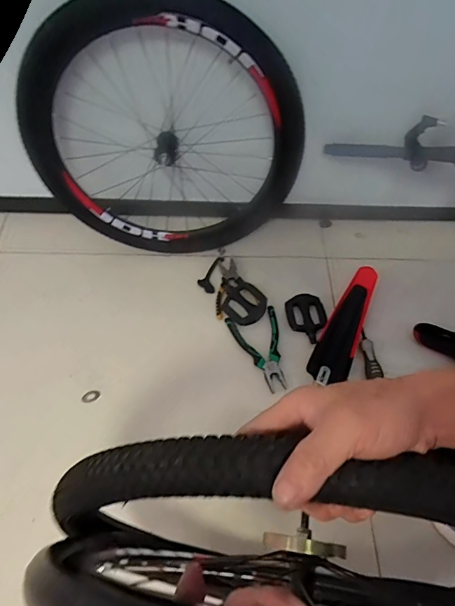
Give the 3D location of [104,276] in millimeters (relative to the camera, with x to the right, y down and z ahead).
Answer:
(-271, -58, 900)

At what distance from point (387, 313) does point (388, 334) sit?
0.051 meters

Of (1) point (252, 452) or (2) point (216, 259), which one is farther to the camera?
(2) point (216, 259)

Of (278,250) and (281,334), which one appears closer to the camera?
(281,334)

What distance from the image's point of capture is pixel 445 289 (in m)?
0.971

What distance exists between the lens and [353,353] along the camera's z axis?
2.788ft

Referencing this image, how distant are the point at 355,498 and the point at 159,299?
0.680 metres

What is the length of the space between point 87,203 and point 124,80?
0.913ft

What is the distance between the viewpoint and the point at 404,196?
951 mm

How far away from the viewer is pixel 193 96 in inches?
28.16

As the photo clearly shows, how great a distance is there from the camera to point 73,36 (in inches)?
24.31

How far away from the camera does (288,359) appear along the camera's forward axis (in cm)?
84.4

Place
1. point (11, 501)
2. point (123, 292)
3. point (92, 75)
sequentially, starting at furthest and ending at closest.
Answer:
point (123, 292)
point (11, 501)
point (92, 75)

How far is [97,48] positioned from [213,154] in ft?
0.855

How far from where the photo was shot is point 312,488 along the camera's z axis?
254 mm

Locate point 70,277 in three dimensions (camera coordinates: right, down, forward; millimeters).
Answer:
(-350, -57, 910)

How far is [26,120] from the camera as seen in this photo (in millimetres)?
720

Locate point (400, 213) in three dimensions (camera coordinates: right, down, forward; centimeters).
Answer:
(44.5, -23.1, 102.5)

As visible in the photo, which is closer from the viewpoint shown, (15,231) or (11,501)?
(11,501)

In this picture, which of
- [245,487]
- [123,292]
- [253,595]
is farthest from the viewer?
[123,292]

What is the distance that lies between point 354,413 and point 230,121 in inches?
24.16

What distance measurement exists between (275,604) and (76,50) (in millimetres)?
748

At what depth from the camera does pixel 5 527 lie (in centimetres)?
73.0
